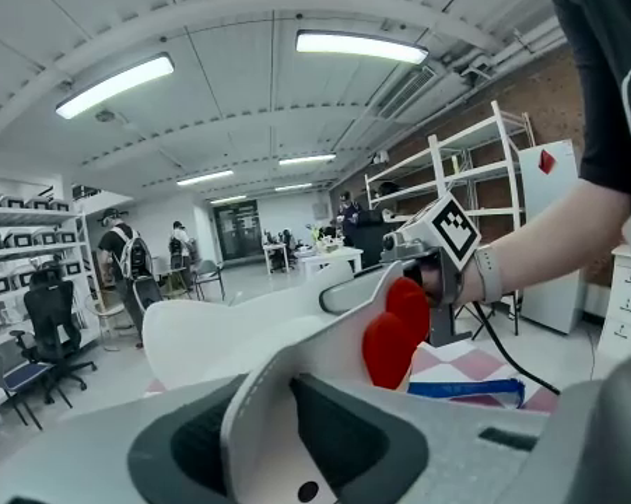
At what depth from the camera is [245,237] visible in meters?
4.817

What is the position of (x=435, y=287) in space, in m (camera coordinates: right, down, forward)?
(0.136, 0.038, 0.228)

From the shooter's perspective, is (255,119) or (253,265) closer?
(255,119)

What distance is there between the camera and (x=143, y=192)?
11.942 feet

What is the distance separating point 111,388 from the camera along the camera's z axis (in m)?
1.115

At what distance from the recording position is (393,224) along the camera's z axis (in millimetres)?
4316

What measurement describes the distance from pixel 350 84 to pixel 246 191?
3015 mm

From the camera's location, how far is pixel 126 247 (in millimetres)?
1630

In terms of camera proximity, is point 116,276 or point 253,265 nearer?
point 116,276

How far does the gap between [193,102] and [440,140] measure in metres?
3.609

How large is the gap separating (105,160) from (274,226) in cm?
372.4

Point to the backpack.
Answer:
(269, 455)

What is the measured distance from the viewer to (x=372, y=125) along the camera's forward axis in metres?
3.897

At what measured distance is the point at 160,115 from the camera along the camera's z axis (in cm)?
213.8

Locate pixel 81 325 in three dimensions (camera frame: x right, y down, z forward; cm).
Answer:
(-356.1, 108.4, 192.4)

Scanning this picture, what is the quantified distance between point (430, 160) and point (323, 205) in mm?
2736

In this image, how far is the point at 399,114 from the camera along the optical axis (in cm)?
298.5

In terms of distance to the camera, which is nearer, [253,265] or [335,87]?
[335,87]
